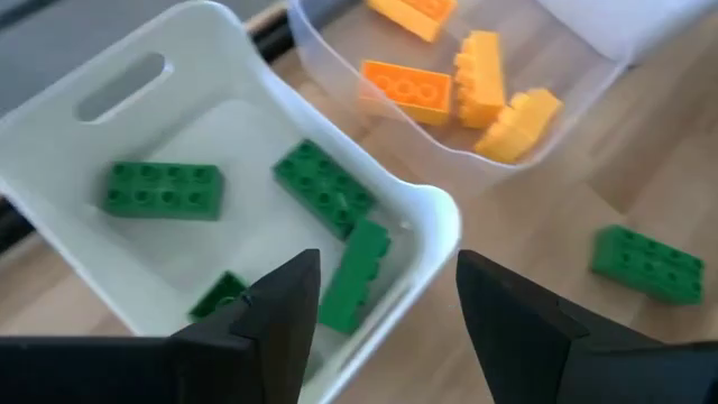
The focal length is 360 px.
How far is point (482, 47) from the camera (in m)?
0.27
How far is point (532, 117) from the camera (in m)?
0.21
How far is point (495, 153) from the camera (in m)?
0.24
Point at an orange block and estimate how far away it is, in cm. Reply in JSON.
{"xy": [427, 20], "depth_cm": 28.4}
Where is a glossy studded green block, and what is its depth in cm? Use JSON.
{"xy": [367, 245], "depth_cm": 21.4}
